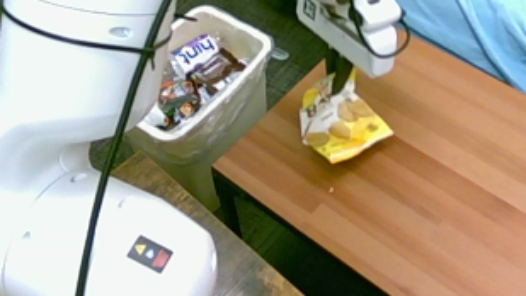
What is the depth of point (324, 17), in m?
1.040
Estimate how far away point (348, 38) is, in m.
1.001
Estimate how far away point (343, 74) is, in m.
1.053
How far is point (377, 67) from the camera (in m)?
0.961
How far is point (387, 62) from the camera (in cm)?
96.9
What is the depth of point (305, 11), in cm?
108.0
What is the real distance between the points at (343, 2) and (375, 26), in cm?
9.0
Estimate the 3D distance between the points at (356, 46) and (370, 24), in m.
0.068
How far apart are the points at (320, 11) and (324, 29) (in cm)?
3.0
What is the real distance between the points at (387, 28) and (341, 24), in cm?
8.3
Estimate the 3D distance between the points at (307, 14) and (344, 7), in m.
0.135
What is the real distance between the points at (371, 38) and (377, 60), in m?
0.035
